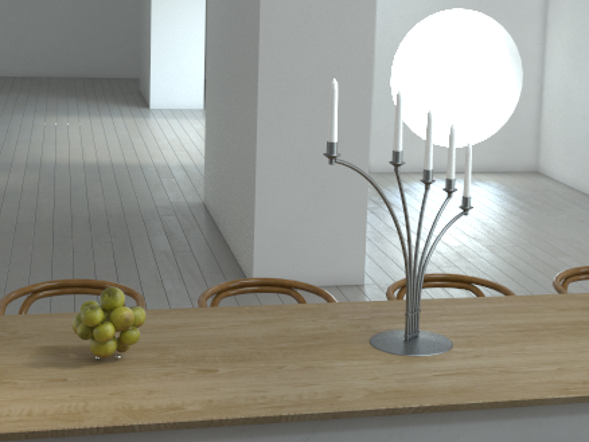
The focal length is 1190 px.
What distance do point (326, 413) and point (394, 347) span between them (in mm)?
565

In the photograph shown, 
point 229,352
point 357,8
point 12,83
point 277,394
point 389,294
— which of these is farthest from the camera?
point 12,83

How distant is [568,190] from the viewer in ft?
35.8

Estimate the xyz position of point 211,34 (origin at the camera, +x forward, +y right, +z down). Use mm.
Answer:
(9348, -645, -1464)

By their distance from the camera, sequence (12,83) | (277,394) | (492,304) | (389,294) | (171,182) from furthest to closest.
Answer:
(12,83) > (171,182) > (389,294) > (492,304) > (277,394)

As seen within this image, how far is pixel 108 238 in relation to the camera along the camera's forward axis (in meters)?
8.62

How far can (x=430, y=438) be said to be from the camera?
132 inches

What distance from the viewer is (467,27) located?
1858 cm

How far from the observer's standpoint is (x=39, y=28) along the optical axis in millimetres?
19461

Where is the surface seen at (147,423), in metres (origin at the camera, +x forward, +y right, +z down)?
(3.14, -0.37, 0.51)

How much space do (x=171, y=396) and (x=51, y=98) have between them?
45.7ft

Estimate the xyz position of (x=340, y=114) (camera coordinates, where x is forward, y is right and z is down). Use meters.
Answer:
(7.27, 0.28, -0.65)

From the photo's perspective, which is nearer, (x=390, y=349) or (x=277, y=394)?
(x=277, y=394)

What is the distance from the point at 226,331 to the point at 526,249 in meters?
5.03

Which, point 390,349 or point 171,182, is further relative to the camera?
point 171,182

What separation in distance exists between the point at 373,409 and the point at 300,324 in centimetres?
77

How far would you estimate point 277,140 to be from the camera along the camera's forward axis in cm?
724

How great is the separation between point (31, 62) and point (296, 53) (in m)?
13.2

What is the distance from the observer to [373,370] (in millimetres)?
3551

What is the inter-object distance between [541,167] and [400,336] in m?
8.33

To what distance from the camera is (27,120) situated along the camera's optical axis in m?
14.5

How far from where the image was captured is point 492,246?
8.62m

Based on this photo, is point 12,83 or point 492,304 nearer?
point 492,304
